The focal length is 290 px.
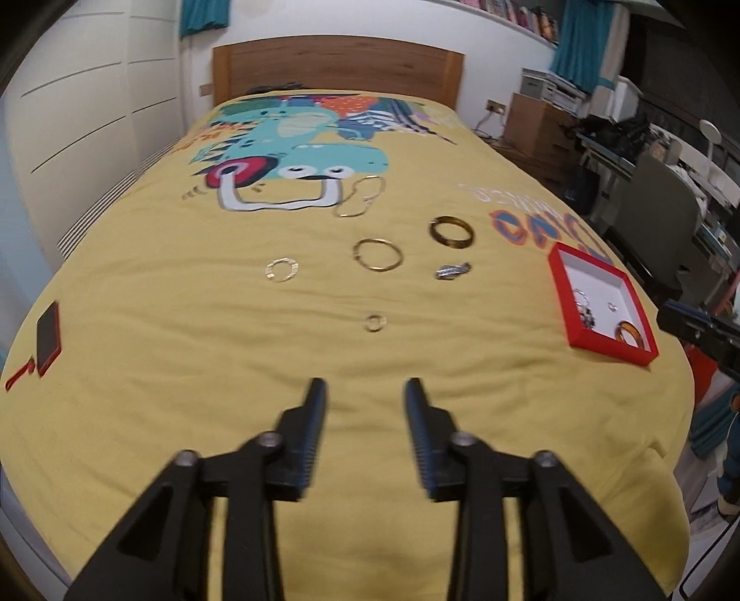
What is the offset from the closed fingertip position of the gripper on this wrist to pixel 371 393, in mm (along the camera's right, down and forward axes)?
(5, 42, 130)

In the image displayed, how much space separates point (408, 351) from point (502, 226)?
1.153 ft

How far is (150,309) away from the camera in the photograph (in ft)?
0.97

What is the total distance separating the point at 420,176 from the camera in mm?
598

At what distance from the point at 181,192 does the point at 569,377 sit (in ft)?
2.62

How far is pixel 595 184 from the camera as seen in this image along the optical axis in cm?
128.6

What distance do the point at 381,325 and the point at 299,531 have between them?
0.22 meters

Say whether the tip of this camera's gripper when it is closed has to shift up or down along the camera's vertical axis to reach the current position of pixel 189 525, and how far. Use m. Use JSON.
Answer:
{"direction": "down", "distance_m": 0.018}

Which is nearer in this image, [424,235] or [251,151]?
[424,235]

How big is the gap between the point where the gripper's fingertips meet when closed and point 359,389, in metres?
0.14

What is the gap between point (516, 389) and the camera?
0.27 metres

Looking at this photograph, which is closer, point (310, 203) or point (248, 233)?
point (248, 233)

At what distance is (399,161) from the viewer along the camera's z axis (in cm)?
66.0

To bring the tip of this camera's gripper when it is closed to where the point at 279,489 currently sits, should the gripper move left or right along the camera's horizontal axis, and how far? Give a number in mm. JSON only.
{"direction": "left", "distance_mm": 24}

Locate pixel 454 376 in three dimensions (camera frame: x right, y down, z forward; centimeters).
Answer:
(9.0, 6.5, 27.4)

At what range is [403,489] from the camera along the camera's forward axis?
202 mm

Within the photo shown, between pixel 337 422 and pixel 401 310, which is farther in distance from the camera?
pixel 401 310

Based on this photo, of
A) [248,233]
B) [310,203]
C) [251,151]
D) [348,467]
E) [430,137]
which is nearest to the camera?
[348,467]

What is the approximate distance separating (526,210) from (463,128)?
0.92 metres

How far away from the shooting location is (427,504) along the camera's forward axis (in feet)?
0.63

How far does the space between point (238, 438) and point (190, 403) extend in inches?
2.49

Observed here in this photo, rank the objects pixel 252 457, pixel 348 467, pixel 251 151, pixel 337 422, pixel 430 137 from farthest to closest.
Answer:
1. pixel 430 137
2. pixel 251 151
3. pixel 337 422
4. pixel 348 467
5. pixel 252 457

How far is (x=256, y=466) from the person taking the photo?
0.212 ft

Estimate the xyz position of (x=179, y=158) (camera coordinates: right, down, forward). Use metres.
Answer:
(-0.617, -0.508, 0.689)

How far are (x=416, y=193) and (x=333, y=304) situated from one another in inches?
13.02

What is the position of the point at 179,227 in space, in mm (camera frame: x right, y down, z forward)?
(-337, -152, 416)

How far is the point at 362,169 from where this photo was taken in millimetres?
591
